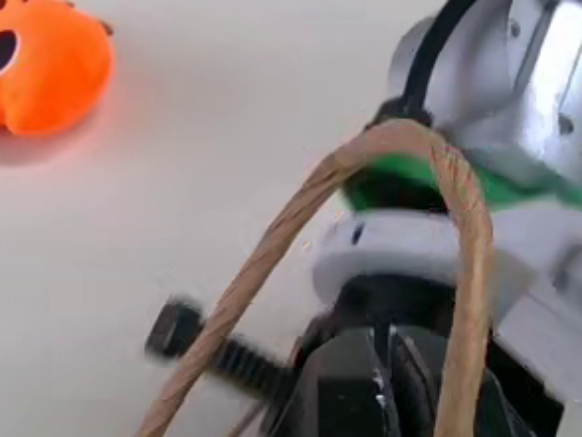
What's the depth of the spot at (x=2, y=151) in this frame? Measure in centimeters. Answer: about 35.2 cm
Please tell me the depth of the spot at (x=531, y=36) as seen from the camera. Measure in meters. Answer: about 0.202 m
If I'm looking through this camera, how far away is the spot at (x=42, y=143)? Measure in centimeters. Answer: about 35.8 cm
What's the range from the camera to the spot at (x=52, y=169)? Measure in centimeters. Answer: about 34.9 cm
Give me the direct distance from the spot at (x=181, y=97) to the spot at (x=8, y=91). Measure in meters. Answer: about 0.082 m
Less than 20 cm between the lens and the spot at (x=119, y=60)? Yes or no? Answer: no
